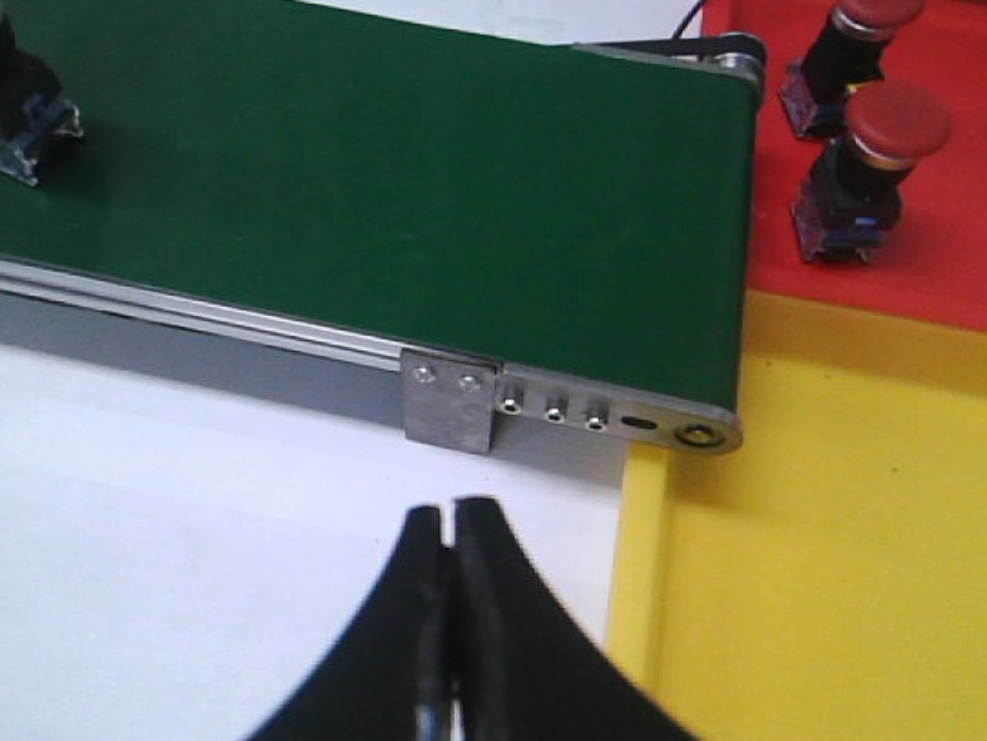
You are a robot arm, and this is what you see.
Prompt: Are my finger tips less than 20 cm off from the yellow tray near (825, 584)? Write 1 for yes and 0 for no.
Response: 0

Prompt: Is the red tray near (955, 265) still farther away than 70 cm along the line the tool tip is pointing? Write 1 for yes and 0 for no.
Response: 0

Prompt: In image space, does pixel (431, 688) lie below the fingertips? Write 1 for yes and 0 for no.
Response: 1.

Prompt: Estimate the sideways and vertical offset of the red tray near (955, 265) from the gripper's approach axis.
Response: To line the gripper up with the red tray near (955, 265) in its own frame, it should move 21.9 cm to the right and 4.3 cm down.

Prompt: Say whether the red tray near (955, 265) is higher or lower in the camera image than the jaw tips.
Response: In the camera image, the red tray near (955, 265) appears higher than the jaw tips.

